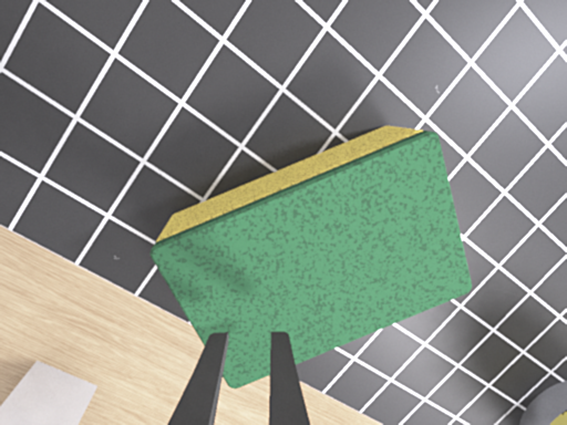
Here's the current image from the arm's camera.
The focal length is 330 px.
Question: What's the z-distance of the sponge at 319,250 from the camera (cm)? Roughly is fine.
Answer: 12 centimeters

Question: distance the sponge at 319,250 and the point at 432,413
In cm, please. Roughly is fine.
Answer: 17 centimeters

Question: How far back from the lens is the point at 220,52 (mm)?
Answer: 134 millimeters

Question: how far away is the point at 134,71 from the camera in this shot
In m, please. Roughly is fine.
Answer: 0.13 meters

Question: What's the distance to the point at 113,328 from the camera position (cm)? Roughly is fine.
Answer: 105 centimeters

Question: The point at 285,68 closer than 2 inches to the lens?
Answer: no

